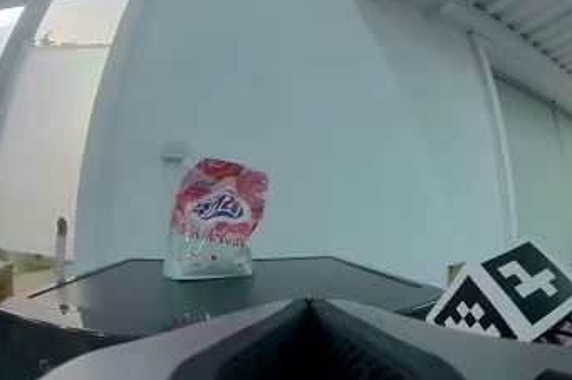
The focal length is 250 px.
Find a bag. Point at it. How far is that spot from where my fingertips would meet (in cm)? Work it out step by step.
Where the fingertips would meet: pixel (323, 294), depth ≈ 11.0 cm
Bag: pixel (217, 211), depth ≈ 51.1 cm
Forward = object depth - fingertip depth = 51.1 - 11.0 = 40.1 cm
Right of the fingertips ≈ -19.3 cm
Down from the fingertips ≈ 1.6 cm
Straight-line distance = sqrt(forward^2 + right^2 + down^2) = sqrt(40.1^2 + (-19.3)^2 + 1.6^2) = 44.5 cm
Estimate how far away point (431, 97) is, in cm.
146.0
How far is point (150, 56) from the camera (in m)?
1.008
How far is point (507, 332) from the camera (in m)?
0.109
